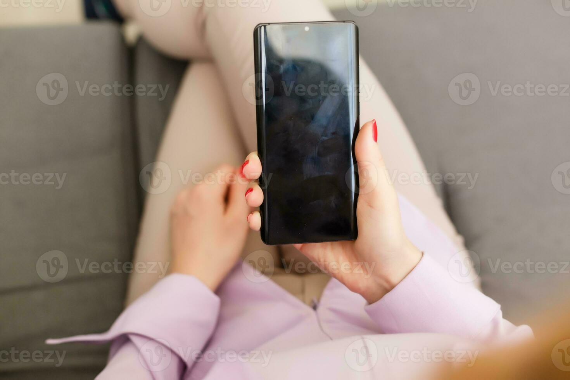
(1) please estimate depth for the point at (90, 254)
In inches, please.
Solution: 18.4 in
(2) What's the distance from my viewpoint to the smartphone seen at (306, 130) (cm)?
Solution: 34.4 cm
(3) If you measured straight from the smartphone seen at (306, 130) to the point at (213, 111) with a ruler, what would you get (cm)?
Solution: 15.5 cm
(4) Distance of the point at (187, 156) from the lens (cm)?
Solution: 46.1 cm
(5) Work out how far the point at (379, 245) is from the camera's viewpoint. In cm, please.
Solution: 34.4 cm
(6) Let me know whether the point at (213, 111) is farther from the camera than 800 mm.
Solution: no
